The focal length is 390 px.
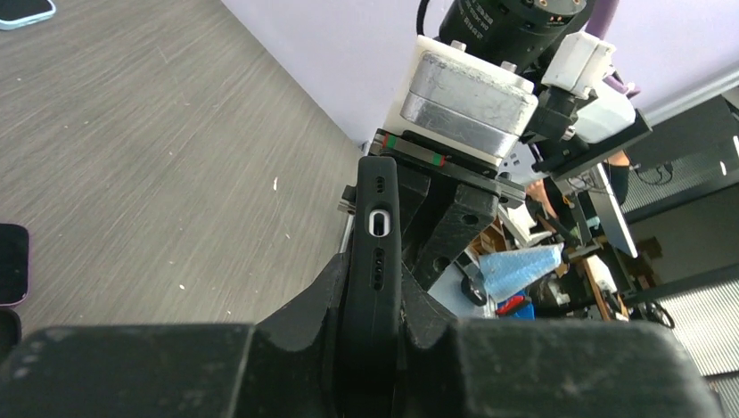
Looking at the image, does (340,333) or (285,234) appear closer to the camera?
(340,333)

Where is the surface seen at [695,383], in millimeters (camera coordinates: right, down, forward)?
(27, 15, 32)

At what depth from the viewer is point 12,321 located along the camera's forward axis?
0.297m

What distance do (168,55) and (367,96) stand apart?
40.5 centimetres

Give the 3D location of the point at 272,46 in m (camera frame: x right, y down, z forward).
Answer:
(-0.198, -0.332, 0.786)

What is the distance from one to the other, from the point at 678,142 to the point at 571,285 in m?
2.151

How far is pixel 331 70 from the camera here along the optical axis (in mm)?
809

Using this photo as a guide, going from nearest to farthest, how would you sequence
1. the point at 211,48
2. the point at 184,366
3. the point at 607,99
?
the point at 184,366
the point at 607,99
the point at 211,48

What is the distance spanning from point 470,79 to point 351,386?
0.319ft

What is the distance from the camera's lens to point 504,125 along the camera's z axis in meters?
0.128

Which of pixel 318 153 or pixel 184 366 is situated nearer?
pixel 184 366

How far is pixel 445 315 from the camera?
8.3 centimetres

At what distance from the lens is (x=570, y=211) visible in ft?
4.930

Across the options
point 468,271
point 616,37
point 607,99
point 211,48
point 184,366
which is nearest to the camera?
point 184,366

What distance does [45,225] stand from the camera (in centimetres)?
34.7

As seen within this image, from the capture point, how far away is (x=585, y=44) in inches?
5.05

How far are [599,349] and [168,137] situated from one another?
54.9 cm

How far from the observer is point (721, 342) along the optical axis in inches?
98.68

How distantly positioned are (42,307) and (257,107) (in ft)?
1.439

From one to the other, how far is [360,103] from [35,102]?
0.578 m

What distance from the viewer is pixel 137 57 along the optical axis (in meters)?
0.513

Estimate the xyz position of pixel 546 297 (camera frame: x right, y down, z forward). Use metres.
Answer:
(1.290, 0.641, 2.769)

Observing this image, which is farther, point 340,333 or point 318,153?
point 318,153
